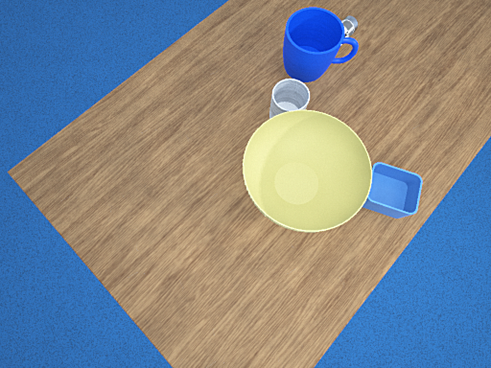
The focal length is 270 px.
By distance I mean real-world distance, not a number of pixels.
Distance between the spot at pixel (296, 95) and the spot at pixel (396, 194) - 23.9 cm
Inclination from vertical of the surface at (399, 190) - 90 degrees
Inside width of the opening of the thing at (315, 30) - 9.0 cm
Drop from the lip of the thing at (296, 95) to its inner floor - 6.1 cm
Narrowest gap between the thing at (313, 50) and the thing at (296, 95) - 4.1 cm
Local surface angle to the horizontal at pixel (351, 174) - 58 degrees
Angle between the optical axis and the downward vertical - 16 degrees
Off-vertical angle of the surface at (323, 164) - 54 degrees
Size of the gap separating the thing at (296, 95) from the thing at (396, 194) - 14.1 cm
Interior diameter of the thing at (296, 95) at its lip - 5.7 cm
